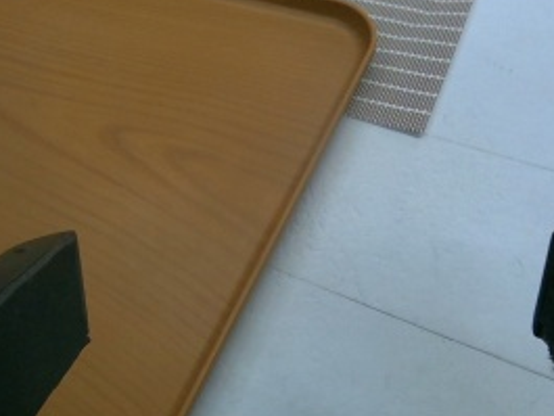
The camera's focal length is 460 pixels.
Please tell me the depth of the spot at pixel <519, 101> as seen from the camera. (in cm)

22.9 cm

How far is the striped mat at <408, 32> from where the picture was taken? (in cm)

25.8 cm

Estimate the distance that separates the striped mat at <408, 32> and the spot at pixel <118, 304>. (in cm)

21.0 cm

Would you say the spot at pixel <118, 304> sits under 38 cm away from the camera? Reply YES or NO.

YES

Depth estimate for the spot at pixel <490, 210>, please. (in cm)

20.0 cm

